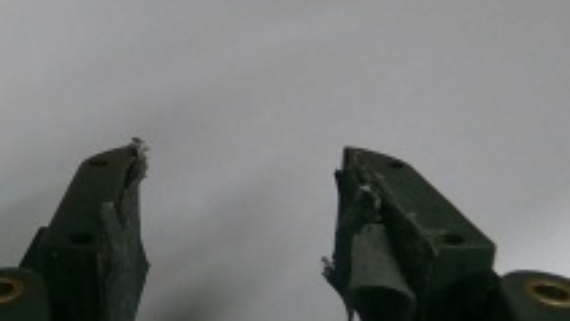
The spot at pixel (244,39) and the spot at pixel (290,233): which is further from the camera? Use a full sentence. Seen from the camera, of the spot at pixel (244,39) and the spot at pixel (290,233) the further one is the spot at pixel (244,39).
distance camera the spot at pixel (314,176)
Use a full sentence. In camera coordinates, the spot at pixel (314,176) has a depth of 162 mm.
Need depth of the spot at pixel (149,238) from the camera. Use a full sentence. Relative to the camera, the spot at pixel (149,238) sits at a depth of 139 mm.
